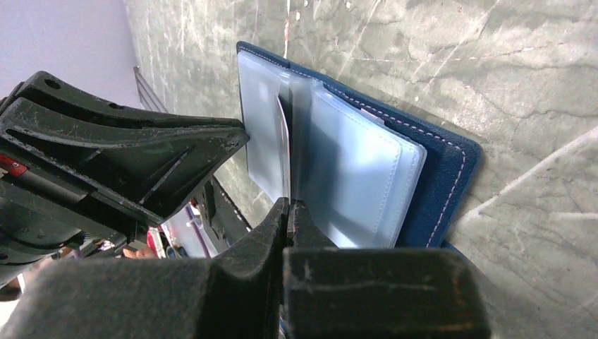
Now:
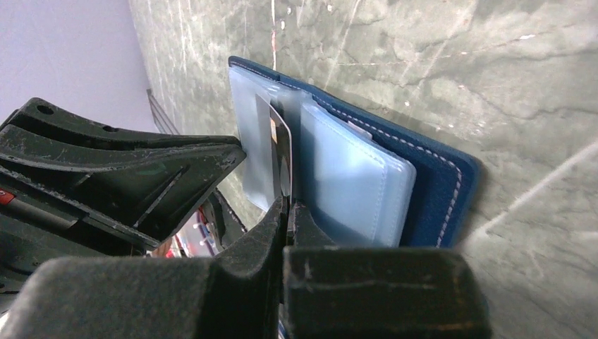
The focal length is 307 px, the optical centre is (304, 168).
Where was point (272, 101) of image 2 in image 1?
[282, 88]
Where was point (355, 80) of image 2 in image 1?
[367, 74]
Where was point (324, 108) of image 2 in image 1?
[337, 95]
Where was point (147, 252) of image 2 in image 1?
[150, 228]
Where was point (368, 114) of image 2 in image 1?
[381, 103]
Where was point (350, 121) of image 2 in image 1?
[362, 108]
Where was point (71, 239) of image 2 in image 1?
[80, 213]
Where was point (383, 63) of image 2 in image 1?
[397, 60]
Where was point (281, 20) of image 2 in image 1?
[297, 11]
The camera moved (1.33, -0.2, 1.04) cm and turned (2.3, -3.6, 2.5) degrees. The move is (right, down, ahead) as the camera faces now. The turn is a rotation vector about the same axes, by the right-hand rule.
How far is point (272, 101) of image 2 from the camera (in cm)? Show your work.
Match in image 1: (282, 88)
Lens distortion: small
Corrected for the turn = (282, 88) rotated by (-2.3, 3.6, -2.5) degrees = (298, 102)
Shift in x = 298 - 272 = 26 px
Pixels from centre = 298 - 304 = -6 px
Depth = (focal length * move right - pixels from centre * move ahead) / shift = (307 * 1.33 - (-6) * 1.04) / 26 = (408.31 - (-6.24)) / 26 = 414.55 / 26 = 15.9 cm
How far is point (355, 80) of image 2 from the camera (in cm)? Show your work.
Match in image 1: (367, 74)
Lens distortion: small
Corrected for the turn = (367, 74) rotated by (-2.3, 3.6, -2.5) degrees = (383, 83)
Shift in x = 383 - 355 = 28 px
Pixels from centre = 383 - 304 = 79 px
Depth = (focal length * move right - pixels from centre * move ahead) / shift = (307 * 1.33 - 79 * 1.04) / 28 = (408.31 - 82.16) / 28 = 326.15 / 28 = 11.6 cm
